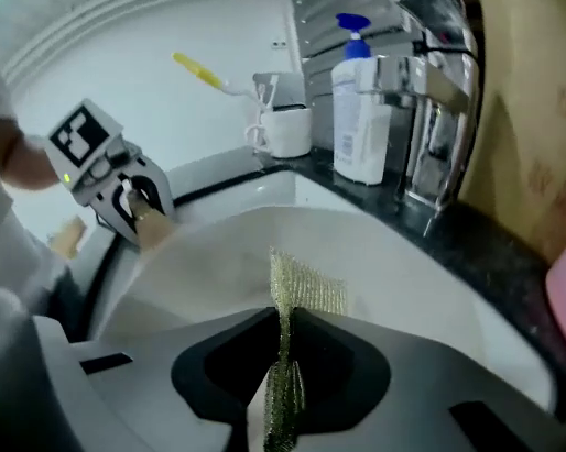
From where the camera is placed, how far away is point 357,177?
0.20m

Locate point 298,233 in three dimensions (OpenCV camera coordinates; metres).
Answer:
(0.019, 0.009, 0.195)

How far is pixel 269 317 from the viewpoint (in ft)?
0.31

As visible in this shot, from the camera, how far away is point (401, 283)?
0.13 metres

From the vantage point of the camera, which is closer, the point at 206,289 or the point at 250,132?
the point at 206,289

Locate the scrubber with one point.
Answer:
(304, 289)

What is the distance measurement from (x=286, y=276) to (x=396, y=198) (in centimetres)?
15.3

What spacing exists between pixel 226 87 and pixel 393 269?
0.32 m

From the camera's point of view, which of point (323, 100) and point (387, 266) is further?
point (323, 100)

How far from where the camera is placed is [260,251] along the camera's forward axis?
0.20 metres

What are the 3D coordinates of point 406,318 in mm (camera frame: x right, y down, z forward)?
(109, 83, 115)

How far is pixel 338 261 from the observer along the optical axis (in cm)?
17.6

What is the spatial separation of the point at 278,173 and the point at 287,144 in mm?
61

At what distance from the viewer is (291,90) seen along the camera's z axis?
1663mm

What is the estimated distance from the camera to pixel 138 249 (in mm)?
192

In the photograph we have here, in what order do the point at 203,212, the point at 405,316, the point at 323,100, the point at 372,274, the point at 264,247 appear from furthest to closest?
the point at 323,100, the point at 203,212, the point at 264,247, the point at 372,274, the point at 405,316

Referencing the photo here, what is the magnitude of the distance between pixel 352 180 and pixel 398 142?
0.36 meters

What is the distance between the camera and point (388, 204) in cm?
16.1
